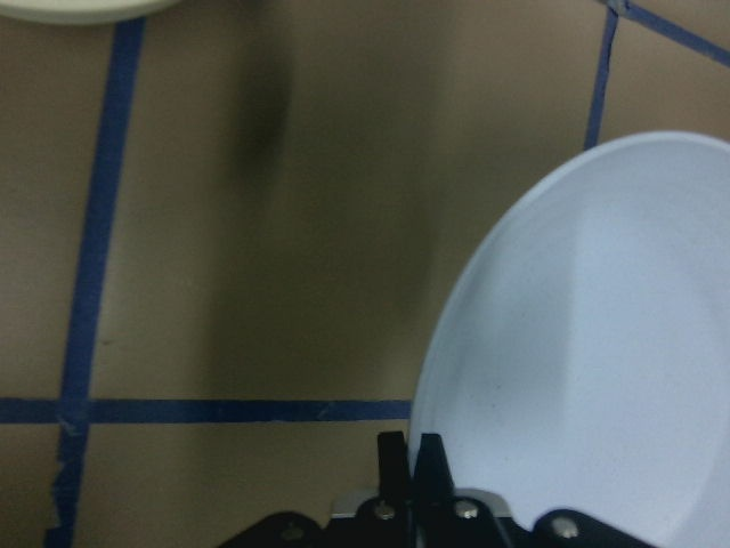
- How far back from the lens is the spot at (627, 130)?
(1) 0.528m (2) 0.315m
- 2
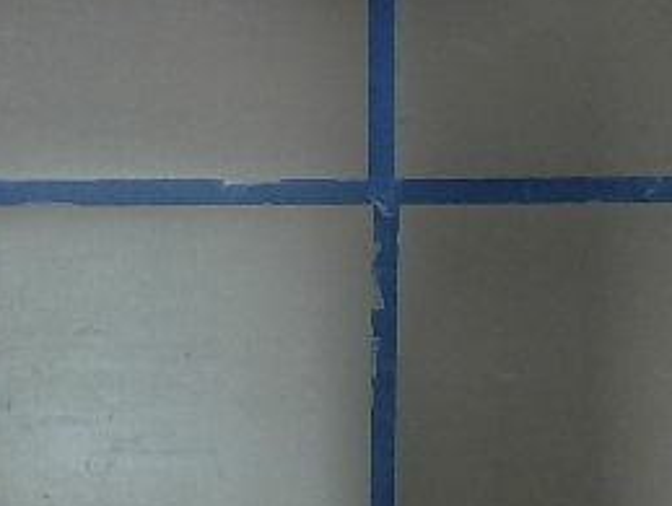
- How far back from the lens is the spot at (455, 99)?
(1) 0.910m (2) 0.475m
- 2
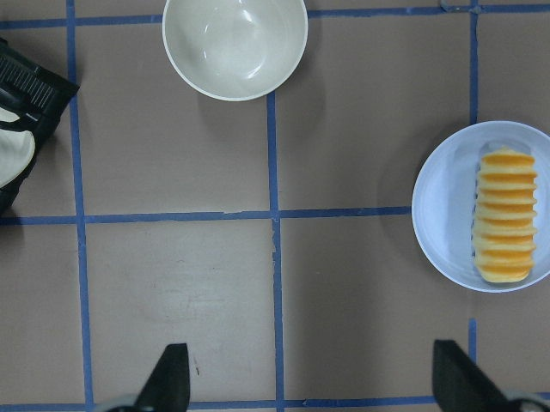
- How far back from the lens is the spot at (407, 205)?
(1) 0.114m (2) 0.184m (3) 0.299m (4) 0.486m
- 4
